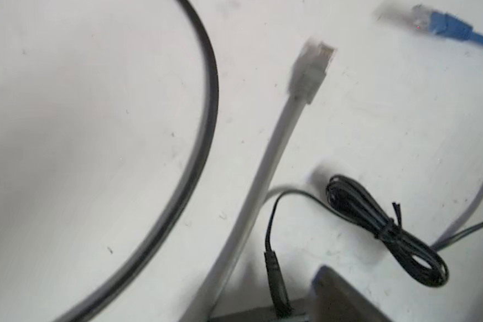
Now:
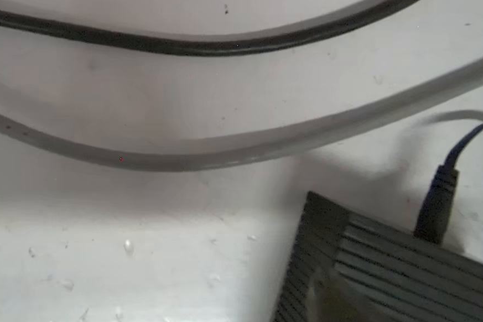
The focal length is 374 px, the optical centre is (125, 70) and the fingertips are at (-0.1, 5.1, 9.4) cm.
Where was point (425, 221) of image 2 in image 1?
[274, 297]
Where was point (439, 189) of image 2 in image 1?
[271, 270]
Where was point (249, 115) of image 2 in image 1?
[169, 310]
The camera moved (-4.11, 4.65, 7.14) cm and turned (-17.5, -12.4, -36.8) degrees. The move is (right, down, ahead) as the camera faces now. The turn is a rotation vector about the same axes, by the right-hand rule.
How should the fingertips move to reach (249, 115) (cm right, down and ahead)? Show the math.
Same point in image 1: (169, 310)
Lens distortion: small, but non-square pixels can throw off triangulation
Depth by eye ≈ 15.4 cm
Right of the camera ≈ 5.1 cm
Down from the camera ≈ 1.7 cm
From the fingertips = (right, down, depth) - fingertips = (5.1, 1.7, 15.4) - (-0.1, 5.1, 9.4) = (5.2, -3.4, 6.0) cm
Is that point where the fingertips would close? no
